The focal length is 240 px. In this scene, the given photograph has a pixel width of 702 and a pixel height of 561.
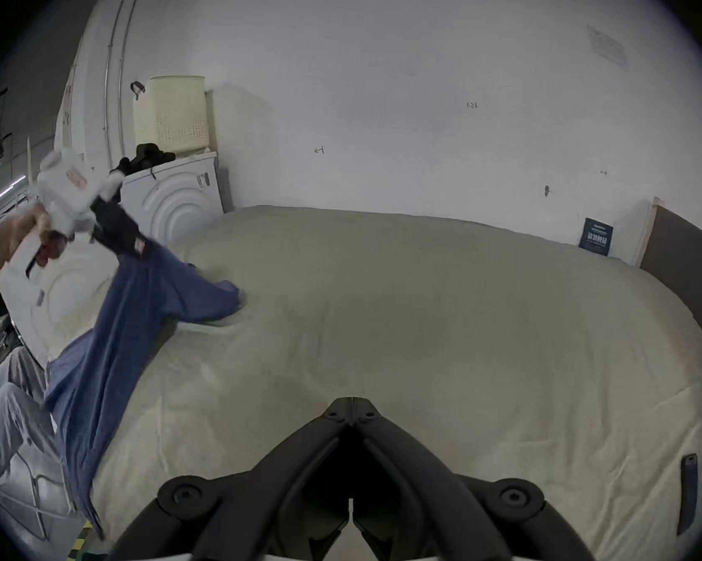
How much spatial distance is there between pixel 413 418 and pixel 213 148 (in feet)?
5.175

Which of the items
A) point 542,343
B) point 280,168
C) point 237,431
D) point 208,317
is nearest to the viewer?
point 237,431

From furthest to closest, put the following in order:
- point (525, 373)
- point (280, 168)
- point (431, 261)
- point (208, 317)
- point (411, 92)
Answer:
1. point (280, 168)
2. point (411, 92)
3. point (431, 261)
4. point (208, 317)
5. point (525, 373)

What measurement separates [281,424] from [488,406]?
0.752 feet

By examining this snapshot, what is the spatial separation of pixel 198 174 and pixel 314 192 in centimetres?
61.5

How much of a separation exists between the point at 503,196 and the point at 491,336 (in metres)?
0.739

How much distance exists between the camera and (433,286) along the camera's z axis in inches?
16.84

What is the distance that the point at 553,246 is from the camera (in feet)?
2.135

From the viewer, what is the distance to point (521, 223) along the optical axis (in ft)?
2.586

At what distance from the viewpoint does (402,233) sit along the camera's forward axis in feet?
2.279

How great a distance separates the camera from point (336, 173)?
0.996 metres

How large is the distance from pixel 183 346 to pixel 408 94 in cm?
104.2

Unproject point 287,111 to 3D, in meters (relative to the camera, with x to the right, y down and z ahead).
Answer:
(-0.297, -0.799, 0.916)

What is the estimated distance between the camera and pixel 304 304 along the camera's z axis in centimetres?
39.1

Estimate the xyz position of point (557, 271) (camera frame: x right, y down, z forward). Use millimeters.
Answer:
(540, -32, 471)

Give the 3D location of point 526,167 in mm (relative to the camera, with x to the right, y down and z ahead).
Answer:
(662, -444, 683)

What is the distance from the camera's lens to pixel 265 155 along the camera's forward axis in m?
1.069

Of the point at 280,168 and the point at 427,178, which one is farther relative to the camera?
the point at 280,168

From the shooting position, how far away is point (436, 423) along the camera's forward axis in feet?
0.677

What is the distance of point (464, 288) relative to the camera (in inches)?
16.45

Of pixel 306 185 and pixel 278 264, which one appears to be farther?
pixel 306 185

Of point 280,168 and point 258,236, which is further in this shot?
point 280,168

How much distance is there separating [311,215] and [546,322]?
0.851 m
